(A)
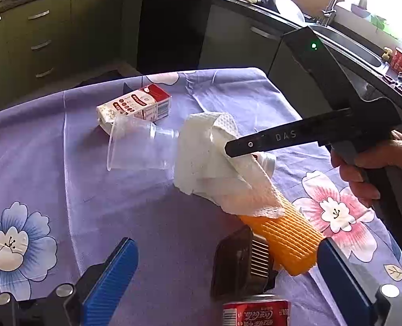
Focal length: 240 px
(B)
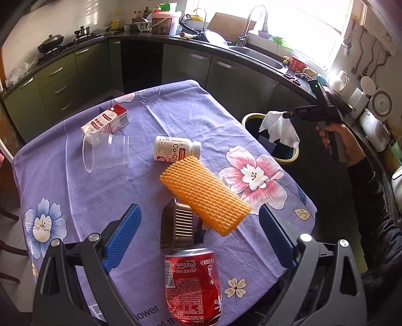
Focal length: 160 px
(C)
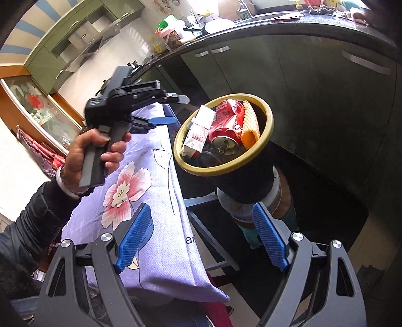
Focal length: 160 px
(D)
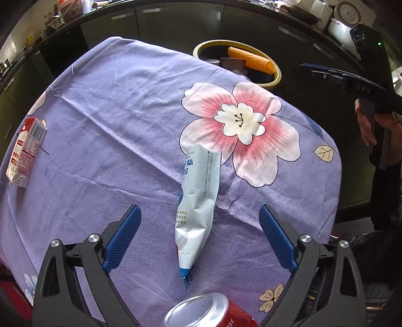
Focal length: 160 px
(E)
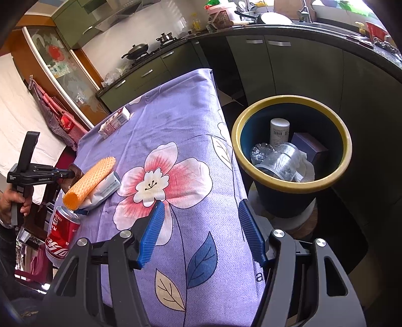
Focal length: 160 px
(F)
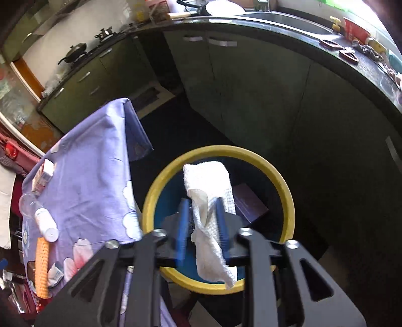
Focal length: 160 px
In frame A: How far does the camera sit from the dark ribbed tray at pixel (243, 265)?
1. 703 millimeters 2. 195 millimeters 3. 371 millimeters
2. 195 millimeters

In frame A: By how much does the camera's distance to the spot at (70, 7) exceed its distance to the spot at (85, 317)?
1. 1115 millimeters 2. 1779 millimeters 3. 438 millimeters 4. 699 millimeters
1. 1115 millimeters

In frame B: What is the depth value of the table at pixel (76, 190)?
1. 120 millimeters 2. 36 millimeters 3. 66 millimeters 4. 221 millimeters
4. 221 millimeters

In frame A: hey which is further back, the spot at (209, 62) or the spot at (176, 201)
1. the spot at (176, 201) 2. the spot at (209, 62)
2. the spot at (209, 62)

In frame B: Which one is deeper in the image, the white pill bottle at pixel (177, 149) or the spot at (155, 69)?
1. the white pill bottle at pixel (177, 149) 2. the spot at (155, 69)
2. the spot at (155, 69)

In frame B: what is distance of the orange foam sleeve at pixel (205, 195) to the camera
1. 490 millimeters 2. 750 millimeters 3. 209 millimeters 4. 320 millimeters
3. 209 millimeters

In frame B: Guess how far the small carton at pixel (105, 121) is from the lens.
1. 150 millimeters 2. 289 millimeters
2. 289 millimeters

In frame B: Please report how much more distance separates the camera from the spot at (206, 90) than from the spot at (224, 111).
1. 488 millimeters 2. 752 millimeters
1. 488 millimeters

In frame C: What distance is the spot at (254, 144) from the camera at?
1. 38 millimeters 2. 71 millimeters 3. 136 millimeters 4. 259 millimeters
4. 259 millimeters

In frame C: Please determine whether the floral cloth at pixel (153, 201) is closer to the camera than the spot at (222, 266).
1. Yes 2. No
1. Yes

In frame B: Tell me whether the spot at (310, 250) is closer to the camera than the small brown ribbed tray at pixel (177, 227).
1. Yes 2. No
1. Yes

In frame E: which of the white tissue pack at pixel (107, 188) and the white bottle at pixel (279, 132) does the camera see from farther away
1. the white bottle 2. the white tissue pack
1. the white bottle

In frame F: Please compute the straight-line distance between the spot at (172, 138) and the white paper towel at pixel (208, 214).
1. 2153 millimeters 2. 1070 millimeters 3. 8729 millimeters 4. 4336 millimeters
2. 1070 millimeters

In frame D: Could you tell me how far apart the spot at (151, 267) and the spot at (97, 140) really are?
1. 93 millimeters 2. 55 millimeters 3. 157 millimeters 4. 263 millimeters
3. 157 millimeters

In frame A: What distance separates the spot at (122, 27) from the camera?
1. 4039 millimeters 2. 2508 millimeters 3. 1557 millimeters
3. 1557 millimeters

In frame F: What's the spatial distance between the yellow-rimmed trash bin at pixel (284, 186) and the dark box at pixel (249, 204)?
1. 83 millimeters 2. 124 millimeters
1. 83 millimeters

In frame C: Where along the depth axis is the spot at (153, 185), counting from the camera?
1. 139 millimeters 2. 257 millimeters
2. 257 millimeters

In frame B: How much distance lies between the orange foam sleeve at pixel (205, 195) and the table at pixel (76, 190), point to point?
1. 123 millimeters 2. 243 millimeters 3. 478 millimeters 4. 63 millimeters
2. 243 millimeters

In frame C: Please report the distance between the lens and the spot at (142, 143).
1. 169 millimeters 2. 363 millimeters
2. 363 millimeters

